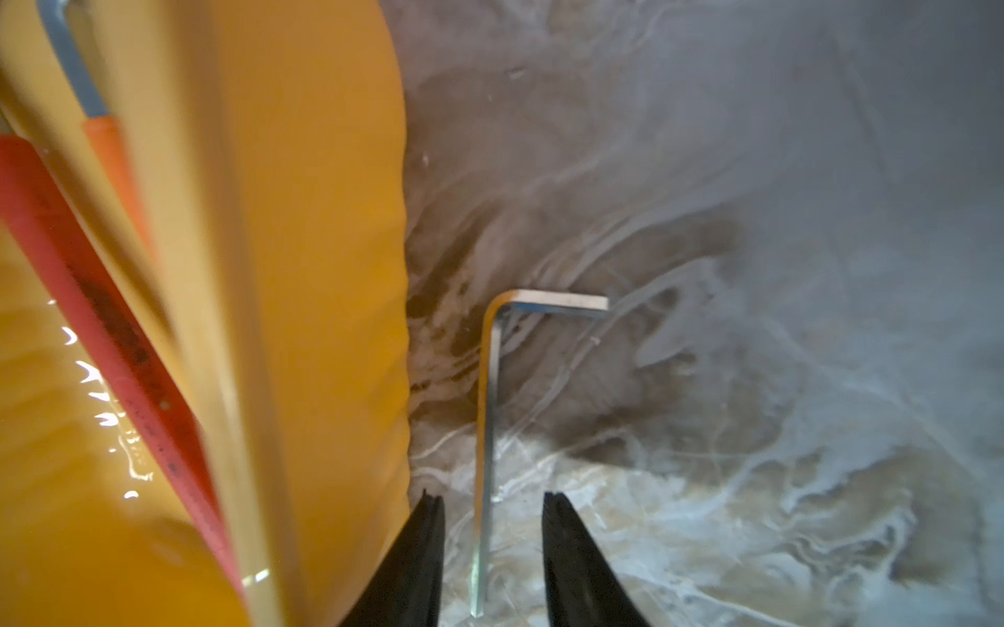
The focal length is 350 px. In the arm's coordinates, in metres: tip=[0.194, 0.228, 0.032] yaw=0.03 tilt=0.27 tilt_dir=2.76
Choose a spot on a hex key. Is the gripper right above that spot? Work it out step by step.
Hex key: pixel (485, 433)
Going straight down, the gripper lands at: (513, 457)
Offset right in the image ≈ -0.009 m
Offset up in the image ≈ 0.007 m
Image right, in the arm's axes = (cos(yaw), sin(yaw)) = (cos(0.03), sin(0.03)) = (1.000, 0.030)
Image up, in the arm's axes = (-sin(yaw), cos(yaw)) = (-0.030, 1.000)
Move = offset right × image right + offset up × image up = -0.009 × (1.000, 0.030) + 0.007 × (-0.030, 1.000) = (-0.009, 0.007) m
Goal = tip + move = (0.194, 0.228) + (-0.009, 0.007) = (0.185, 0.235) m
Length of the move = √((-0.009)² + 0.007²) = 0.011 m
Lined up (within 0.02 m)? 0.011 < 0.02, so yes
